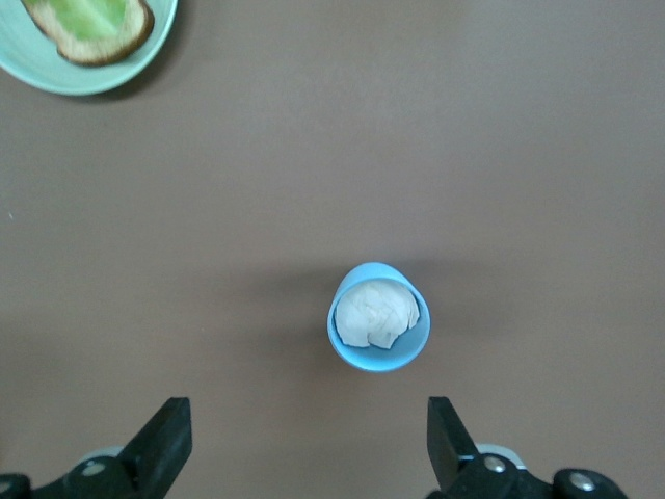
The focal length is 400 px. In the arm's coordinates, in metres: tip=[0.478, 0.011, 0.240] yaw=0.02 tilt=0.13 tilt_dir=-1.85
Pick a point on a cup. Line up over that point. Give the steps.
Cup: at (372, 359)
Where the gripper would land: (335, 262)
Error right in the picture ≈ 0.034 m
Error up in the picture ≈ -0.061 m
Picture right, in the arm's axes = (cos(yaw), sin(yaw)) = (cos(0.02), sin(0.02)) = (1.000, 0.020)
Picture up, in the arm's axes = (-sin(yaw), cos(yaw)) = (-0.020, 1.000)
Move = error right × picture right + error up × picture up = 0.034 × (1.000, 0.020) + (-0.061) × (-0.020, 1.000) = (0.035, -0.060) m
New position = tip + move = (0.478, 0.011) + (0.035, -0.060) = (0.513, -0.049) m
Length of the move = √(0.035² + (-0.060)²) = 0.069 m
Lined up already (within 0.02 m)? 0.069 ≥ 0.02, so no
